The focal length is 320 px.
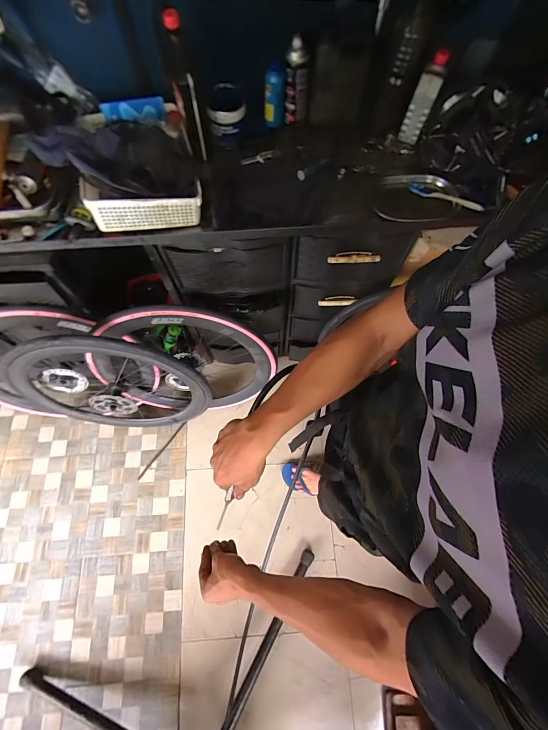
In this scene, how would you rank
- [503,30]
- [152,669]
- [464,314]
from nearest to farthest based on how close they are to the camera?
[464,314]
[503,30]
[152,669]

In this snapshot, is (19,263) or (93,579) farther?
(93,579)

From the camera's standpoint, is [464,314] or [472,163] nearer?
[464,314]

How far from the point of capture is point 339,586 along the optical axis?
0.419m

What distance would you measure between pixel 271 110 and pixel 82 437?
4.672ft

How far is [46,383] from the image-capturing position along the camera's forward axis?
115.3 cm

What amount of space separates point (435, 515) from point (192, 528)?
1.259 meters

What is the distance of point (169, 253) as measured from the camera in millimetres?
816

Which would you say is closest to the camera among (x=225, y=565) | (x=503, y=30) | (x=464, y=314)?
(x=464, y=314)

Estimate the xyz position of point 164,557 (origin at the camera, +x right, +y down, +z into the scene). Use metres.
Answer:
(-0.430, 0.759, 1.249)

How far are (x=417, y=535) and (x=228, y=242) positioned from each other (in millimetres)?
702

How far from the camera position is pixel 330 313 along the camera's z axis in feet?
3.645

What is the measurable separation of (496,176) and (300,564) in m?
1.372

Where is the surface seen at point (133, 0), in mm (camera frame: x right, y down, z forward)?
(-282, -730, 635)

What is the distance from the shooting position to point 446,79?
72.3cm

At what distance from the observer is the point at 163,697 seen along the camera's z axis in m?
1.089

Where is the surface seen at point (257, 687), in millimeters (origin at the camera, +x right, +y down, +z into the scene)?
(-58, 1136, 1116)

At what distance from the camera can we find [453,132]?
767mm

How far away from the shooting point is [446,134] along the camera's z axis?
0.773 meters

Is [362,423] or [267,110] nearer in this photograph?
[362,423]

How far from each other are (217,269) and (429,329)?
2.250ft

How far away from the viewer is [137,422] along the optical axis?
139.6cm

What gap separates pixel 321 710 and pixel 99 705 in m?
0.759
